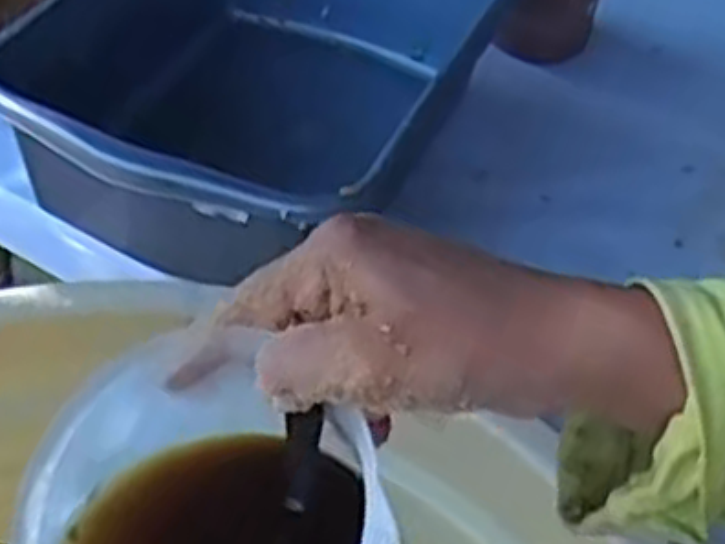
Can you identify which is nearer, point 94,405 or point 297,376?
point 297,376

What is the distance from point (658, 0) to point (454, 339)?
674 millimetres

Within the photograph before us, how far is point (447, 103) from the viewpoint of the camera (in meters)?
0.81

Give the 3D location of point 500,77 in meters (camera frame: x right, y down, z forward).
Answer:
(0.098, -0.138, 0.852)

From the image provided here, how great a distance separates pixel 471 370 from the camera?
34.3 cm

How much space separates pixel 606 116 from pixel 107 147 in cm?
38.0

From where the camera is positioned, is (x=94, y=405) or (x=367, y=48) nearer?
(x=94, y=405)

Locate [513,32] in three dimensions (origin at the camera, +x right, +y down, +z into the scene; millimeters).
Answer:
(110, -175, 873)

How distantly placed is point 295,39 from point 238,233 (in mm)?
273

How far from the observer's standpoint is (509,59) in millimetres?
875

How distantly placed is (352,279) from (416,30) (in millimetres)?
527

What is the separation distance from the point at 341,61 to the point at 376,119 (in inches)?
2.32

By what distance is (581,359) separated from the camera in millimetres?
344

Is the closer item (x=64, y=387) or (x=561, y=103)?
(x=64, y=387)

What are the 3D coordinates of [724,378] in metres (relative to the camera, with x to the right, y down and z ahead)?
(0.098, 0.029, 0.339)

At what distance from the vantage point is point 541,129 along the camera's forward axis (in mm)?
821

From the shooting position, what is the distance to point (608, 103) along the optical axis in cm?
85.1

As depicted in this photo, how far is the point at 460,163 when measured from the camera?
2.585ft

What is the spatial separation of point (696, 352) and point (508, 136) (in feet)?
1.59

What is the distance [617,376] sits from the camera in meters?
0.35

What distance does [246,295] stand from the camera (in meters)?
0.37

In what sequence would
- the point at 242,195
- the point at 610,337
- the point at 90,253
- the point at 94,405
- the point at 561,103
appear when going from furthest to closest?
the point at 561,103
the point at 90,253
the point at 242,195
the point at 94,405
the point at 610,337

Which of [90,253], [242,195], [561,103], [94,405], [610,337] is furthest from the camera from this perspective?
[561,103]
